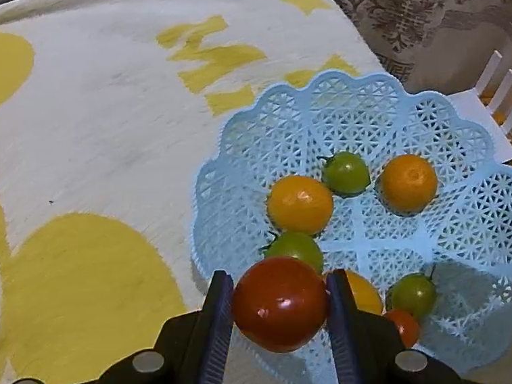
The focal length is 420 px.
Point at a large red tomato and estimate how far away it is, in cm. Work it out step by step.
Location: (281, 299)
Endpoints: (248, 338), (311, 268)
Apparent size = sqrt((311 - 248)^2 + (338 - 268)^2) = 94 px
True size: about 2.7 cm
Distance from the camera = focal length * true size / apparent size = 420 * 2.7 / 94 = 12.1 cm
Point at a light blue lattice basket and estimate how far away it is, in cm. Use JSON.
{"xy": [469, 235], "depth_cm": 26.3}
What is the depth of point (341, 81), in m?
0.282
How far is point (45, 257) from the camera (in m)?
0.253
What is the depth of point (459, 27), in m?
0.826
